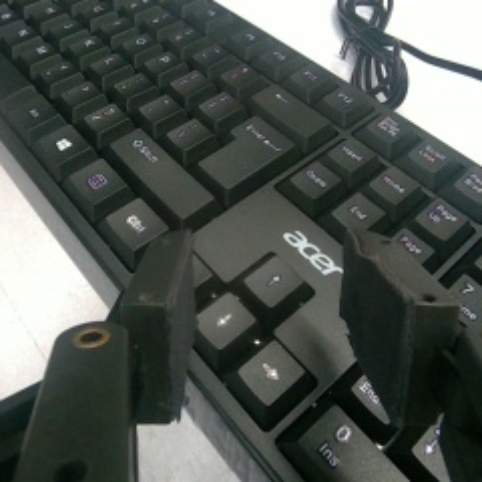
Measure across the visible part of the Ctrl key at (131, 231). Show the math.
Physical size ≈ 1.7 cm
Edge pixels: (113, 249), (152, 211)
Size in the image = sqrt((152 - 113)^2 + (249 - 211)^2) = 54 px
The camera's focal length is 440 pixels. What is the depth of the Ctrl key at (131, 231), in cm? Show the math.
Depth = focal length * physical size / size in the image = 440 * 1.7 / 54 = 13.9 cm
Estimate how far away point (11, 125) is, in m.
0.172
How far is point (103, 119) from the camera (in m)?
0.167
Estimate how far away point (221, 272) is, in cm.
13.4
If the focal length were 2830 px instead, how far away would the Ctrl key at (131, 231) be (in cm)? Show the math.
Depth = focal length * physical size / size in the image = 2830 * 1.7 / 54 = 89.1 cm
